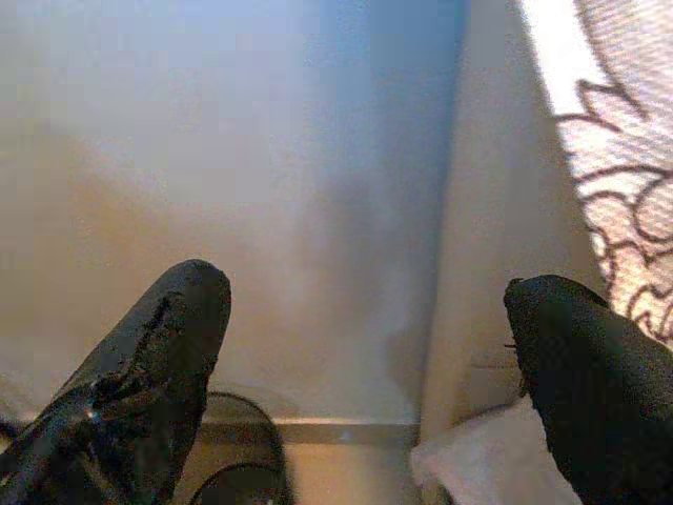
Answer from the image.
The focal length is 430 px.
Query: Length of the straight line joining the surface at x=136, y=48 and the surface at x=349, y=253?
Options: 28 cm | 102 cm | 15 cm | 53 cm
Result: 28 cm
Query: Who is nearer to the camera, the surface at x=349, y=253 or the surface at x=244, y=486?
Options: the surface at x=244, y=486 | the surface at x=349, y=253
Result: the surface at x=349, y=253
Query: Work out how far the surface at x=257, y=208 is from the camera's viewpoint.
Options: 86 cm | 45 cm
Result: 45 cm
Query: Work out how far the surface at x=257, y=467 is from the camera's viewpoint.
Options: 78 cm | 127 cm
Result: 78 cm
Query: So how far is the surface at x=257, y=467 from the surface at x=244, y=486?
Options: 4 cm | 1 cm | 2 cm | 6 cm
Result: 4 cm
